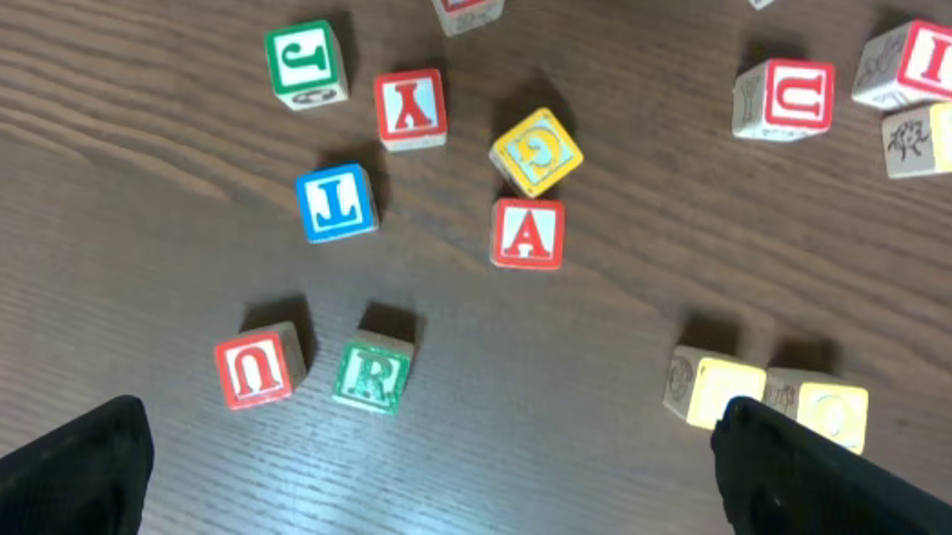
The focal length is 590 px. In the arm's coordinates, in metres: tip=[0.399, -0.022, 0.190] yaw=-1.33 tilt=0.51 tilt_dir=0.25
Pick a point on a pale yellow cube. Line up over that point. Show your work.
Pale yellow cube: at (821, 403)
Spot straight below the gripper: (427, 311)
Error right in the picture ≈ 0.173 m
Error up in the picture ≈ -0.035 m
Picture right, in the arm's axes = (cos(yaw), sin(yaw)) = (cos(-1.33), sin(-1.33)) = (0.238, -0.971)
Picture up, in the arm's axes = (-sin(yaw), cos(yaw)) = (0.971, 0.238)
Move = error right × picture right + error up × picture up = 0.173 × (0.238, -0.971) + (-0.035) × (0.971, 0.238) = (0.007, -0.176) m
New position = tip + move = (0.399, -0.022) + (0.007, -0.176) = (0.406, -0.198) m
Length of the move = √(0.007² + (-0.176)²) = 0.176 m
Lined up already (within 0.02 m)? 0.176 ≥ 0.02, so no
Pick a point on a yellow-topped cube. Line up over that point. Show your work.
Yellow-topped cube: at (536, 155)
Spot straight below the gripper: (427, 311)
Error right in the picture ≈ 0.047 m
Error up in the picture ≈ 0.072 m
Picture right, in the arm's axes = (cos(yaw), sin(yaw)) = (cos(-1.33), sin(-1.33)) = (0.238, -0.971)
Picture up, in the arm's axes = (-sin(yaw), cos(yaw)) = (0.971, 0.238)
Move = error right × picture right + error up × picture up = 0.047 × (0.238, -0.971) + 0.072 × (0.971, 0.238) = (0.081, -0.029) m
New position = tip + move = (0.399, -0.022) + (0.081, -0.029) = (0.480, -0.051) m
Length of the move = √(0.081² + (-0.029)²) = 0.086 m
Lined up already (within 0.02 m)? 0.086 ≥ 0.02, so no
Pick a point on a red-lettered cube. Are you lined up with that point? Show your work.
Red-lettered cube: at (410, 93)
Spot straight below the gripper: (427, 311)
Error right in the picture ≈ -0.008 m
Error up in the picture ≈ 0.099 m
Picture right, in the arm's axes = (cos(yaw), sin(yaw)) = (cos(-1.33), sin(-1.33)) = (0.238, -0.971)
Picture up, in the arm's axes = (-sin(yaw), cos(yaw)) = (0.971, 0.238)
Move = error right × picture right + error up × picture up = -0.008 × (0.238, -0.971) + 0.099 × (0.971, 0.238) = (0.094, 0.031) m
New position = tip + move = (0.399, -0.022) + (0.094, 0.031) = (0.493, 0.009) m
Length of the move = √(0.094² + 0.031²) = 0.099 m
Lined up (within 0.02 m)? 0.099 ≥ 0.02, so no
